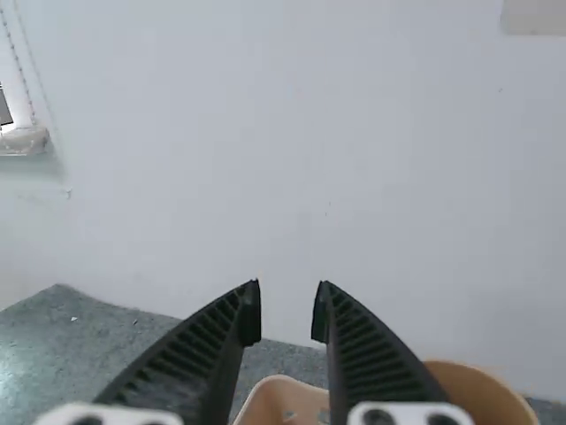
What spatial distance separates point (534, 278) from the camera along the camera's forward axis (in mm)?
359

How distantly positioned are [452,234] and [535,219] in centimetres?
6.6

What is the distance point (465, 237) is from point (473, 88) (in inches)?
5.21

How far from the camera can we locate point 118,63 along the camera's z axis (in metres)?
0.412

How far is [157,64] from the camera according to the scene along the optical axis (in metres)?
0.397

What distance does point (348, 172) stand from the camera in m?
0.379

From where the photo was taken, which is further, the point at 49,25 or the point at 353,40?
the point at 49,25

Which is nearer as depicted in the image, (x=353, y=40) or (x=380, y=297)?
(x=353, y=40)

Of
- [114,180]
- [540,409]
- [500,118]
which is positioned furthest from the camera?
[114,180]

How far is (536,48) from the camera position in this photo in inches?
11.34

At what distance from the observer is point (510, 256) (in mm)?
360

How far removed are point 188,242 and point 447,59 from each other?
1.123ft

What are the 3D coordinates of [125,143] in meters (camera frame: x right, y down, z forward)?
(-0.176, -0.073, 0.458)

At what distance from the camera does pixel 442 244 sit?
0.378 metres

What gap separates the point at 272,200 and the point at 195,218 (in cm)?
10.6

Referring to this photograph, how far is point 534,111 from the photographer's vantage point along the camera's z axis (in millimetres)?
305

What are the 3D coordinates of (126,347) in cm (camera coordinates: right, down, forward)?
(-19.6, 17.8, 51.8)

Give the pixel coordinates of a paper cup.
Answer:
(473, 386)
